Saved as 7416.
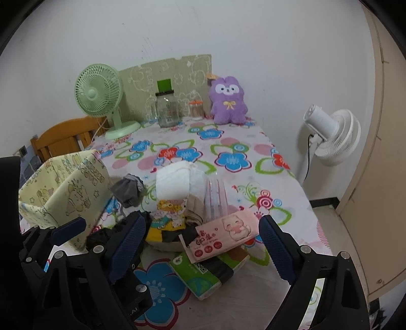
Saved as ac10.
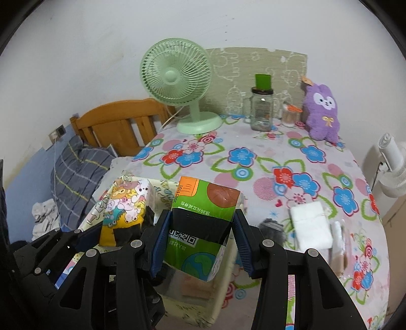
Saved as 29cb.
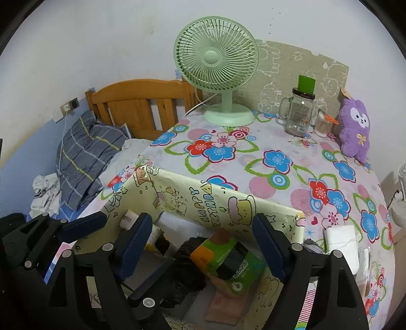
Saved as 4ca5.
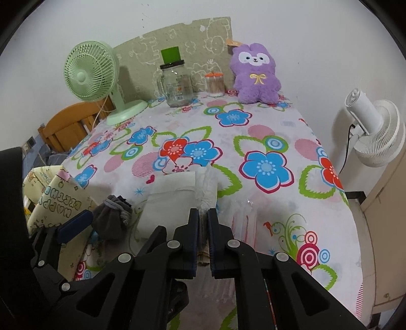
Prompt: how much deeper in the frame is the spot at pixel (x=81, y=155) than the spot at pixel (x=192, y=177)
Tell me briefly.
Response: 167mm behind.

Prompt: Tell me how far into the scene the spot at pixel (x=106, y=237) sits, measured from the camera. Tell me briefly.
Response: 147mm from the camera.

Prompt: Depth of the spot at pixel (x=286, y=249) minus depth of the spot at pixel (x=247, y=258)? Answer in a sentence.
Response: The spot at pixel (x=286, y=249) is farther by 67mm.

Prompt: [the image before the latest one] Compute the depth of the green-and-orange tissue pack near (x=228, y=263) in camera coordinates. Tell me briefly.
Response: 139mm.

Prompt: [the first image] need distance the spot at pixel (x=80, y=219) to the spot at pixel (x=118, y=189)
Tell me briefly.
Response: About 101mm apart.

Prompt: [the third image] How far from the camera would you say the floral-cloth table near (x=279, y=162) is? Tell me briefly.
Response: 324mm, roughly.

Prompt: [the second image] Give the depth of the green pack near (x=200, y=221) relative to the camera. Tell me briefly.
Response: Roughly 105mm from the viewpoint.

